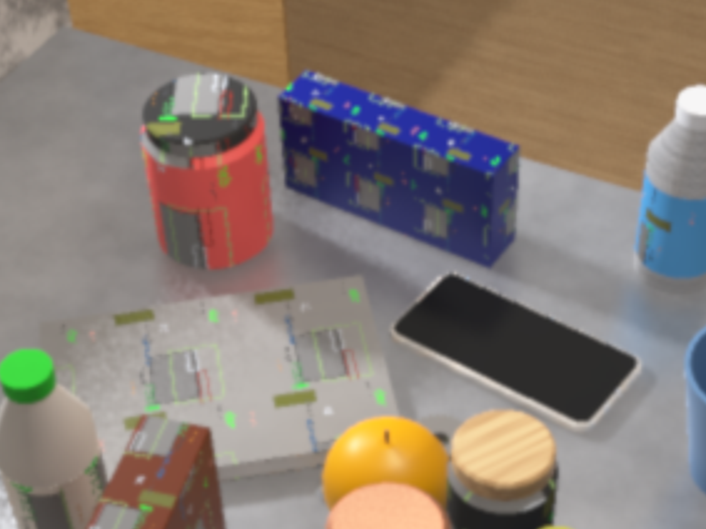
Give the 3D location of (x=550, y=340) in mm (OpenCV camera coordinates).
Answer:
(133, 52, 1054)

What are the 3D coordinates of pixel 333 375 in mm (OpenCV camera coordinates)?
(-13, 74, 1027)

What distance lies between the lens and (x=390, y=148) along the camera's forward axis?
110.4cm

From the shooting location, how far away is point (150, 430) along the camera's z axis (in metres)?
0.81

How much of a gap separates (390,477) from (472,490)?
0.271 feet

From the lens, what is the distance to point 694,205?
3.414 ft

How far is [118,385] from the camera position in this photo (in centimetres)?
102.7

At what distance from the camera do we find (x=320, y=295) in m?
1.08

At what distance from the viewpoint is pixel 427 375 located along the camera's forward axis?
41.16 inches

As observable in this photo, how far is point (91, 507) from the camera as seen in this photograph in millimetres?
883

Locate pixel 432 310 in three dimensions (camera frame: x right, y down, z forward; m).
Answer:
(0.055, 0.033, 1.080)

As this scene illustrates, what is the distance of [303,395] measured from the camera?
39.95 inches

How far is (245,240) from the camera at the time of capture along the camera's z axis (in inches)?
43.97
